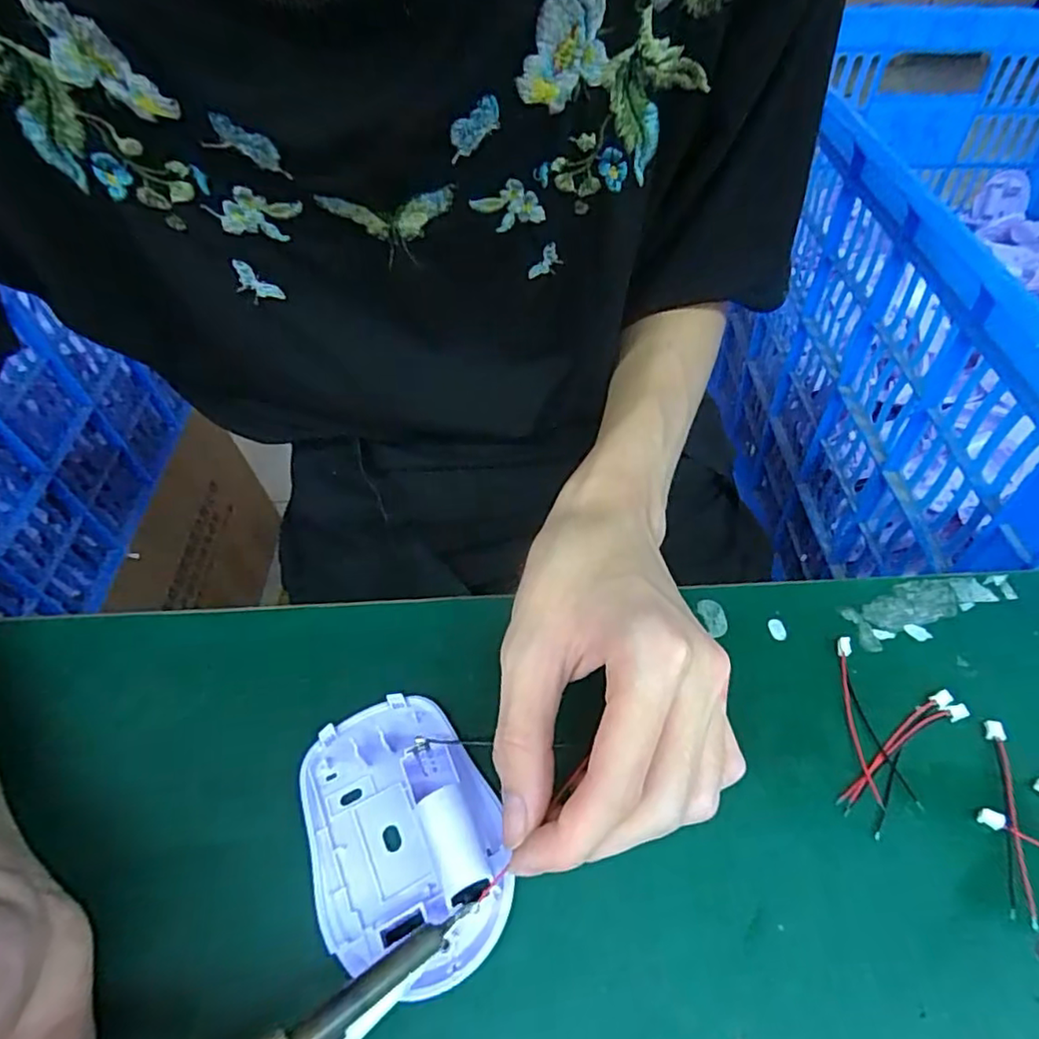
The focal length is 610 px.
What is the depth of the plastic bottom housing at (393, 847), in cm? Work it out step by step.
Edge pixels: (379, 702), (433, 997)
Actual size: about 10.3 cm
Apparent size = sqrt((433 - 379)^2 + (997 - 702)^2) = 300 px
Distance = focal length * actual size / apparent size = 610 * 10.3 / 300 = 20.9 cm
